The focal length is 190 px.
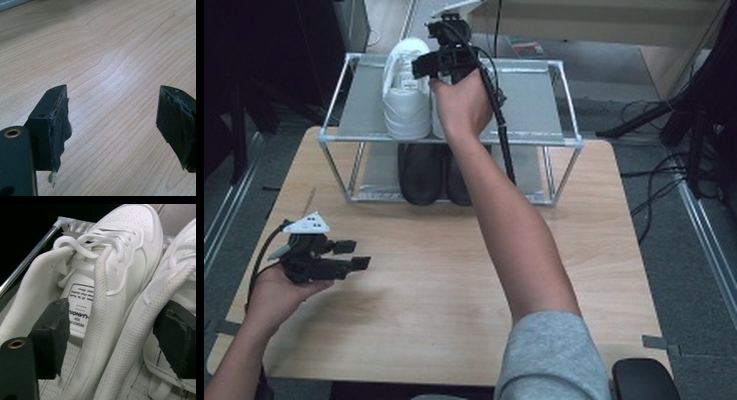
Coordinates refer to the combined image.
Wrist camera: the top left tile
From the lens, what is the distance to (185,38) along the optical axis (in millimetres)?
260

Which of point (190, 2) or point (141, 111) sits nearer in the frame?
point (141, 111)

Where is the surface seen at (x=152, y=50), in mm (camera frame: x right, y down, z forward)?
(66, -58, 231)

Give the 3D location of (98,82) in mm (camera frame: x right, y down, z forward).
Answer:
(0, -15, 189)

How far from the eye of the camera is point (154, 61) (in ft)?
0.734

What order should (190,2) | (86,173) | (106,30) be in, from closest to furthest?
(86,173) < (106,30) < (190,2)

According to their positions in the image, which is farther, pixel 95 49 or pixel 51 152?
pixel 95 49

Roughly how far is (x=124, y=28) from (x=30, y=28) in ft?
0.372

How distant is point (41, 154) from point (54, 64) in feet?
0.417

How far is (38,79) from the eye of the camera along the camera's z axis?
0.175m

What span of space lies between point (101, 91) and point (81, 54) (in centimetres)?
4.8

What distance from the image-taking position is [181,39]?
0.843ft

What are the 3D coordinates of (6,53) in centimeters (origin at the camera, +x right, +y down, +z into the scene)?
(-8.8, -4.3, 17.9)

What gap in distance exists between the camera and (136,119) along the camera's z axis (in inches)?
7.09

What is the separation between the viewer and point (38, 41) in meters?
0.196

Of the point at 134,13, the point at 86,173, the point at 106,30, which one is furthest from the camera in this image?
the point at 134,13

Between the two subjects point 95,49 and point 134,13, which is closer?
point 95,49

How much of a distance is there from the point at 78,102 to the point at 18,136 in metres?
0.106

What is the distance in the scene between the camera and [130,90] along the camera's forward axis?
194 mm

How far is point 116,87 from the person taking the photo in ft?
0.631

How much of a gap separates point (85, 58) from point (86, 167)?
109 millimetres

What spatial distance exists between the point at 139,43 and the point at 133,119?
104 millimetres

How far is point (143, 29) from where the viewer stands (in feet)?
0.809
